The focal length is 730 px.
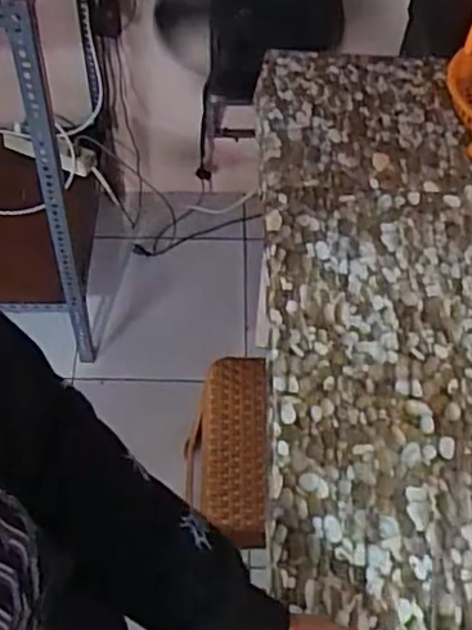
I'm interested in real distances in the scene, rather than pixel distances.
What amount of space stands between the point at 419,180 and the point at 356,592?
1.784ft

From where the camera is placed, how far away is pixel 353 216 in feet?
3.215

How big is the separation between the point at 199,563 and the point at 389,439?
0.332 m

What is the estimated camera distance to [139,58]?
5.057 feet

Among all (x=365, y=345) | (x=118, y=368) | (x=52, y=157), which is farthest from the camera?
(x=118, y=368)

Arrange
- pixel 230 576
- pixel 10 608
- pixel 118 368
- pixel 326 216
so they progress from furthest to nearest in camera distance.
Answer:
pixel 118 368 → pixel 326 216 → pixel 230 576 → pixel 10 608

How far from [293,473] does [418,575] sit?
0.154 metres

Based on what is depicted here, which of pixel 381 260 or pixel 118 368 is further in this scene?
pixel 118 368

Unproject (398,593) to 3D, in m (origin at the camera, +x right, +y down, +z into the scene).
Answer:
(0.157, 0.271, 0.749)

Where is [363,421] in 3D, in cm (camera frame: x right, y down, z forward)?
(14.1, 11.7, 84.0)

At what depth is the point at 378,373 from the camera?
871 mm

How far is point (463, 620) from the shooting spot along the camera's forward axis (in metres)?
0.738

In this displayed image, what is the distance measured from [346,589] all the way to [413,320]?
0.321m

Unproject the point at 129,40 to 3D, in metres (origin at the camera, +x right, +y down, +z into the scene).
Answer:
(-0.224, -0.578, 1.496)

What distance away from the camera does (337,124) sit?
1.060 m

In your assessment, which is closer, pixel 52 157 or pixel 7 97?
pixel 52 157

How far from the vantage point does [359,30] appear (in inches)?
61.45

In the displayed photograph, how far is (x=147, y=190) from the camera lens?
1.794 meters

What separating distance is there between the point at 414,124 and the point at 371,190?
152mm

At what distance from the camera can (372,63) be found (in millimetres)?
1132

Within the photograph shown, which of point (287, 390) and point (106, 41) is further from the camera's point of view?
point (106, 41)

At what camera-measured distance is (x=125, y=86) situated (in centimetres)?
162.9

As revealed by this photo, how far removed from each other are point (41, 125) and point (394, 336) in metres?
0.567
